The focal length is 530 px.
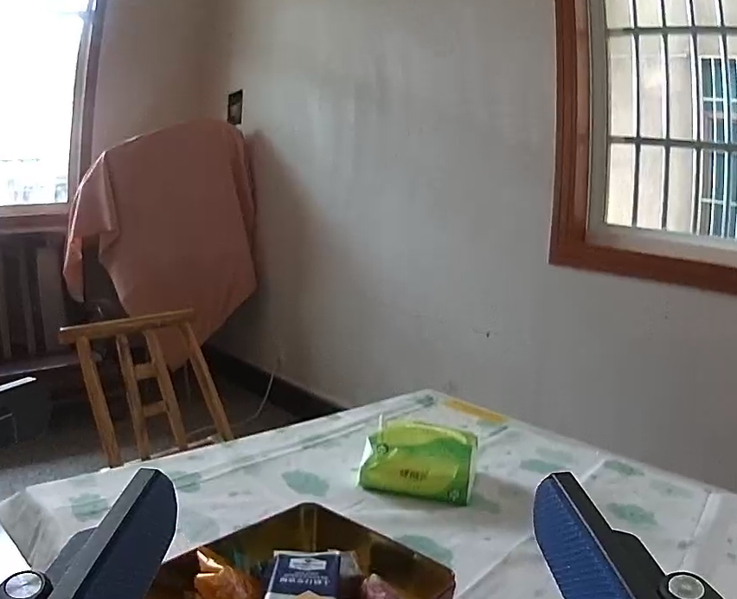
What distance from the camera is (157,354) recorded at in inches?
51.75

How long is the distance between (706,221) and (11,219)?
3.011 meters

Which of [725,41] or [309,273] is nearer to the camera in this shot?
[725,41]

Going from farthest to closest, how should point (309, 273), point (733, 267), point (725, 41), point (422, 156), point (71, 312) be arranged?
1. point (71, 312)
2. point (309, 273)
3. point (422, 156)
4. point (725, 41)
5. point (733, 267)

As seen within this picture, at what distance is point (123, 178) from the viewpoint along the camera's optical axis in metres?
2.097

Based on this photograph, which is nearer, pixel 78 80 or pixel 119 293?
pixel 119 293

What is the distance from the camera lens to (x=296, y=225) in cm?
234.5

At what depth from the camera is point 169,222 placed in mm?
2239

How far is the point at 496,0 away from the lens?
5.031 feet

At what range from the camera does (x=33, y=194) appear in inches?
98.34

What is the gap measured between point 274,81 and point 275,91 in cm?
5.6

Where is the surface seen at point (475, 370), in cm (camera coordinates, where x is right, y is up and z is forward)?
(34.5, -22.5, 168.7)

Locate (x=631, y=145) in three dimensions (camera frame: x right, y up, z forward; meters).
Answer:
(0.818, 0.486, 1.469)

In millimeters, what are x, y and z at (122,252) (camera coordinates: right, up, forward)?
(-1056, 214, 2122)

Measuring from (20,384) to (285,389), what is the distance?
235.3 centimetres

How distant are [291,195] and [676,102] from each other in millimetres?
1631

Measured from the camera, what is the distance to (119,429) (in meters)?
2.077

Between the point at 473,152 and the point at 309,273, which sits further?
the point at 309,273

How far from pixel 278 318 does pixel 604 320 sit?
5.060 feet

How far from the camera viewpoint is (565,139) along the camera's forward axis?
1409 millimetres

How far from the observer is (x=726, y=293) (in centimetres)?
110.6

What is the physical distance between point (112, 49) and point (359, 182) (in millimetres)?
1803

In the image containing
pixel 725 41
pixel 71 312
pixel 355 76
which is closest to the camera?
pixel 725 41
